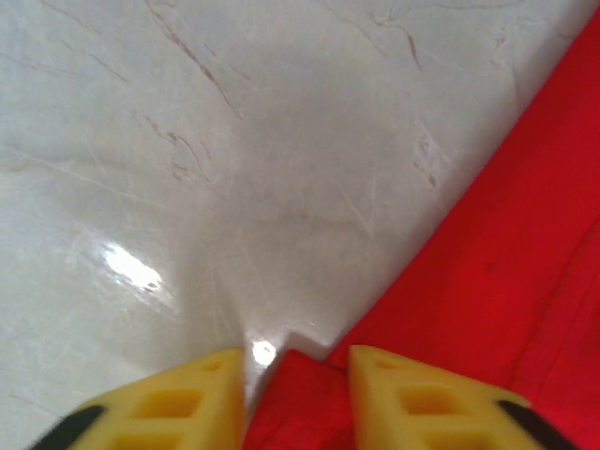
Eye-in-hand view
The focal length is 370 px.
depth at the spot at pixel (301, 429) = 3.7 inches
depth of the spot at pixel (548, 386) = 3.7 inches
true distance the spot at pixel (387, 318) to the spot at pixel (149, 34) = 3.1 inches
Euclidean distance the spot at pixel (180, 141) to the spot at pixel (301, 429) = 3.0 inches
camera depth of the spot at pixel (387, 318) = 3.5 inches
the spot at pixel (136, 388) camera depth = 2.7 inches
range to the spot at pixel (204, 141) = 3.0 inches
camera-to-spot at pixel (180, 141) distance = 3.0 inches
